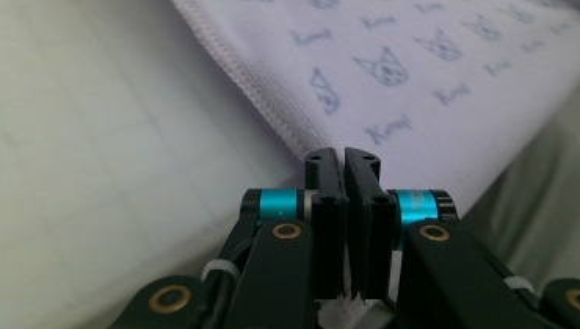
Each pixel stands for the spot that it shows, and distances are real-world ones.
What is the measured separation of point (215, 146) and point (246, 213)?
0.079m

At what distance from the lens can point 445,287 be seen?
5.4 cm

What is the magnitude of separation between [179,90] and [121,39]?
39 mm

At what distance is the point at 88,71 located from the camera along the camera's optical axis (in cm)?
15.4

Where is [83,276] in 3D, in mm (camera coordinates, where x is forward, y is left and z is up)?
(118, 70, -38)

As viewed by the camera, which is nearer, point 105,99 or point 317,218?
point 317,218

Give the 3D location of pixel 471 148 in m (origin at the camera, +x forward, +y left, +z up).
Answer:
(0.167, -0.091, 0.008)

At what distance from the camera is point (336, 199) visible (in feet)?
0.252

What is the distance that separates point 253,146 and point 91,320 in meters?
0.089

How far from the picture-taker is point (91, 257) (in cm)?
12.1

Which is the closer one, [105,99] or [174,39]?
[105,99]

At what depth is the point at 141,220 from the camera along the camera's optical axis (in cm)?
13.1

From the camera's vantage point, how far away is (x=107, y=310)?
11.6cm

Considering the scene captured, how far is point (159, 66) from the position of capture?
0.542ft

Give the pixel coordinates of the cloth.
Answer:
(411, 60)

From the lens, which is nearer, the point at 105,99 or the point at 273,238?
the point at 273,238

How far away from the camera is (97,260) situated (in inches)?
4.78

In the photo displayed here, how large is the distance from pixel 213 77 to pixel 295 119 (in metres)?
0.068
